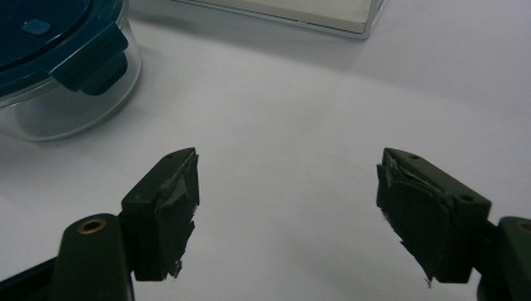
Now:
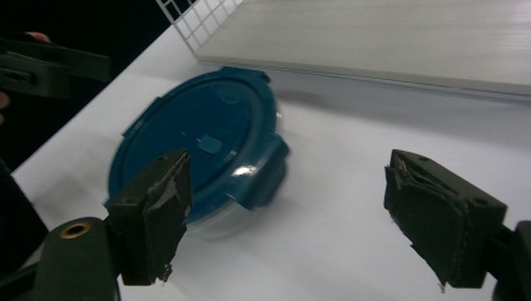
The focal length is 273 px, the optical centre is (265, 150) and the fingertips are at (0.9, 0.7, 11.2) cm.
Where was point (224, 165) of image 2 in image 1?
[47, 46]
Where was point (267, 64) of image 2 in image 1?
out of view
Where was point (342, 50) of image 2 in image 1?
out of view
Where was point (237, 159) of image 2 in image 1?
[64, 41]
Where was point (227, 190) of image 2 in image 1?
[44, 66]
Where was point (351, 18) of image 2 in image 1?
out of view
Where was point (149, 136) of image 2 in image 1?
out of view
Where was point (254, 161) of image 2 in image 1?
[82, 42]
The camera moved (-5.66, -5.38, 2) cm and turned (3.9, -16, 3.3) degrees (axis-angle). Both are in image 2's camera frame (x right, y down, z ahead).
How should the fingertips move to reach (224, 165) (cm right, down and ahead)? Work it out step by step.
Same point in image 1: (47, 46)
Lens distortion: small
Corrected for the turn = (47, 46) rotated by (-3.9, 16, -3.3) degrees = (150, 89)
Shift in y = 89 − 165 = -76 px
Pixels from centre = 89 − 150 = -61 px
Depth = (focal length × move down − pixels from centre × move ahead) / shift = (273 × (-5.38) − (-61) × 2) / (-76) = (-1468.74 − (-122)) / (-76) = -1346.74 / (-76) = 17.7 cm
Right of the camera = (x − centre x) × depth / focal length = (224 − 265) × 17.7 / 273 = -2.7 cm
Down from the camera = (y − centre y) × depth / focal length = (165 − 150) × 17.7 / 273 = 1.0 cm
From the fingertips = (right, down, depth) − fingertips = (-2.7, 1.0, 17.7) − (0.9, 0.7, 11.2) = (-3.6, 0.3, 6.5) cm
Would the fingertips close on that exact spot? no
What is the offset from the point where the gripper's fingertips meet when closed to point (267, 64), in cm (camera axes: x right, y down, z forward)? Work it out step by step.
Same point in image 1: out of view, so can't triangulate
Depth ≈ 32.8 cm
Right of the camera = (x − centre x) × depth / focal length = (267 − 265) × 32.8 / 273 = 0.2 cm
Down from the camera = (y − centre y) × depth / focal length = (64 − 150) × 32.8 / 273 = -10.3 cm
From the fingertips = (right, down, depth) − fingertips = (0.2, -10.3, 32.8) − (0.9, 0.7, 11.2) = (-0.7, -11.0, 21.6) cm
Would the fingertips close on that exact spot? no
